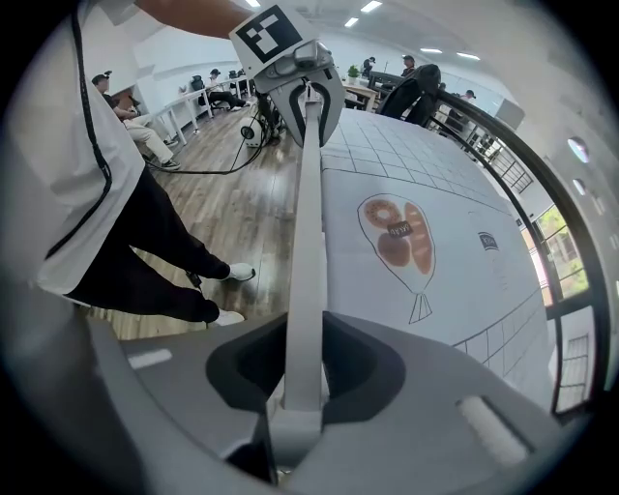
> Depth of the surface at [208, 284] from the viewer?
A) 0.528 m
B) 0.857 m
B
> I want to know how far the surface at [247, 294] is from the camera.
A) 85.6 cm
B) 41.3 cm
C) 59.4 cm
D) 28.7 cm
A
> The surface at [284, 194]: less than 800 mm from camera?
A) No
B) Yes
A
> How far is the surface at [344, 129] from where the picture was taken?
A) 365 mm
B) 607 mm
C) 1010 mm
A
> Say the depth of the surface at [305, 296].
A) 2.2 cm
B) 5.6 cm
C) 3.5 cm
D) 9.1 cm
D
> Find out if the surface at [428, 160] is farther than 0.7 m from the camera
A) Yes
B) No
B
